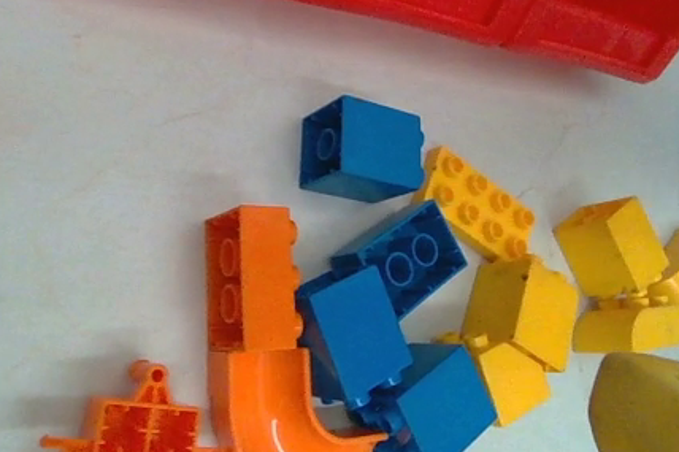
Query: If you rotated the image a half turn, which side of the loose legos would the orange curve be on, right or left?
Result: Right
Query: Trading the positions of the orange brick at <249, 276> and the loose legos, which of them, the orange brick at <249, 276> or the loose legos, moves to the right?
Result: The orange brick
